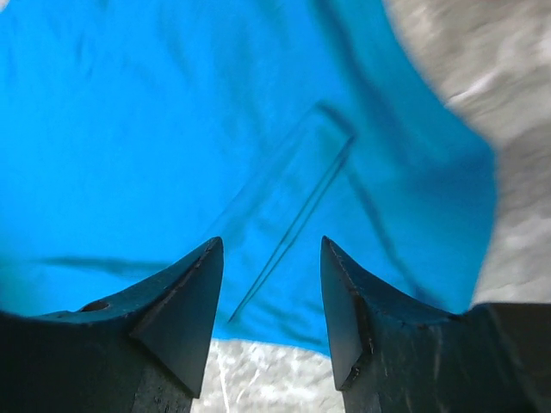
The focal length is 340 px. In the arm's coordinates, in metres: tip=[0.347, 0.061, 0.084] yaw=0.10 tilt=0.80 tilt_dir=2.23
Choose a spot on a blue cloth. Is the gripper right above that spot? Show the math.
Blue cloth: pixel (269, 125)
Spot straight below the gripper: (330, 212)
Gap right in the image ≈ -0.044 m
Gap up in the image ≈ 0.053 m
Image right, in the arm's axes = (cos(yaw), sin(yaw)) = (cos(0.10), sin(0.10)) = (0.995, 0.100)
Image up, in the arm's axes = (-sin(yaw), cos(yaw)) = (-0.100, 0.995)
Move = gap right × image right + gap up × image up = -0.044 × (0.995, 0.100) + 0.053 × (-0.100, 0.995) = (-0.049, 0.048) m
Target = tip + move = (0.347, 0.061) + (-0.049, 0.048) = (0.298, 0.109) m
Distance to move = √((-0.049)² + 0.048²) = 0.069 m
Lined up (within 0.02 m)? 0.069 ≥ 0.02, so no
